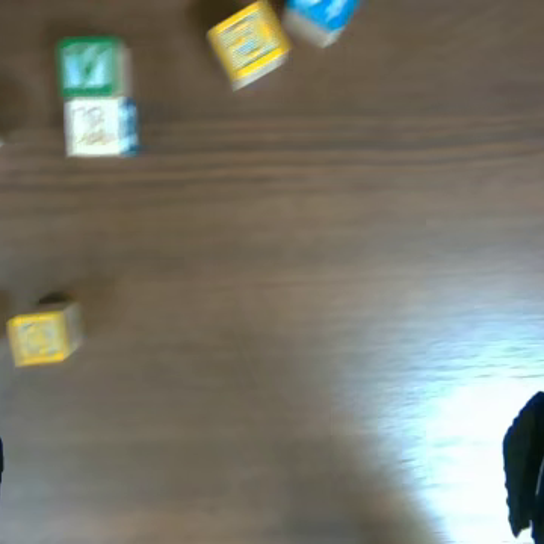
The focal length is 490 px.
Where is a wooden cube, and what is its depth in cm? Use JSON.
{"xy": [248, 38], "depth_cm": 26.9}
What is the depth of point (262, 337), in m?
0.33
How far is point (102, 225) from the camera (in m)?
0.32
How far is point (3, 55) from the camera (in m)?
0.30
